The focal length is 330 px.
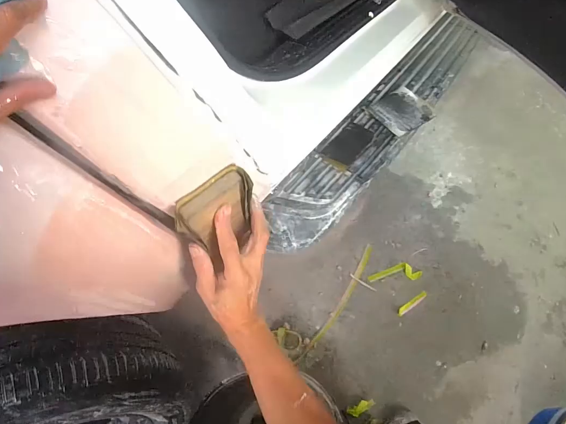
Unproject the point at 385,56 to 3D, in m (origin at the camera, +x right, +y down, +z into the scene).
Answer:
(0.235, -0.329, 0.633)

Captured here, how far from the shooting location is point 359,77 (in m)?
0.601

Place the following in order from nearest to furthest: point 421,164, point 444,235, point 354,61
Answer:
point 354,61 → point 444,235 → point 421,164

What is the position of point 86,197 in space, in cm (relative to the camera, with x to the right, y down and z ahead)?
(-16.8, -1.6, 25.0)

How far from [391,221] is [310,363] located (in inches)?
18.86

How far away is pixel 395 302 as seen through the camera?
85.7 centimetres

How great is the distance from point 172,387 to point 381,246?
2.255 feet

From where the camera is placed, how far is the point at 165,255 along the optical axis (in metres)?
0.375

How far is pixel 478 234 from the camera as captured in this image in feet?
2.892

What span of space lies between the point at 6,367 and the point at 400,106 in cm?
88.1

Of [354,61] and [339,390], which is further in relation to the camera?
[339,390]

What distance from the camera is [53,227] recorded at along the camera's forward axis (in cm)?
22.9

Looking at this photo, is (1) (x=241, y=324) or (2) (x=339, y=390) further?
(2) (x=339, y=390)

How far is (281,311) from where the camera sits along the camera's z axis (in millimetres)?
910

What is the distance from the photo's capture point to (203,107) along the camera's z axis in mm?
304

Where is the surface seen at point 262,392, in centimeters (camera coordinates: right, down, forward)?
(-1.7, 23.3, 38.7)

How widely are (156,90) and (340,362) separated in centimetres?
79.8

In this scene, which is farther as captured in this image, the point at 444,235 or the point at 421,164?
the point at 421,164

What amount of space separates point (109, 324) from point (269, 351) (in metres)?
0.314

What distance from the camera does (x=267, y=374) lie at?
0.389 meters

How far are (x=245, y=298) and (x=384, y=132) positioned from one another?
481 mm

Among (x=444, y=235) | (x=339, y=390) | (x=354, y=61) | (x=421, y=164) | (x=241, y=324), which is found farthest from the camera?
(x=421, y=164)

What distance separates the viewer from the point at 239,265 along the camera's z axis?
14.62 inches
